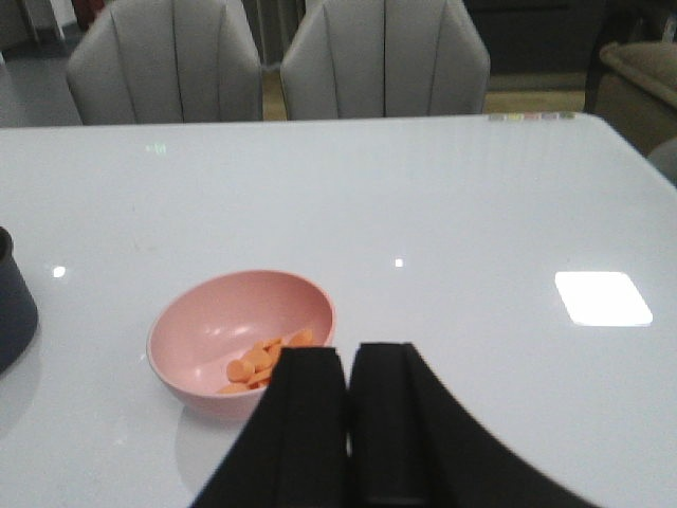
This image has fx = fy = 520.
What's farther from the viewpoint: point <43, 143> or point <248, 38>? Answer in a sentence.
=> Of point <43, 143> and point <248, 38>, the one with the larger depth is point <248, 38>.
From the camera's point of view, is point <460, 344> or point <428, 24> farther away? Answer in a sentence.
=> Out of point <428, 24> and point <460, 344>, the one further from the camera is point <428, 24>.
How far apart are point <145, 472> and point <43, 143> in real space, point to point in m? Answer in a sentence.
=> From point <145, 472> to point <43, 143> it is 0.694 m.
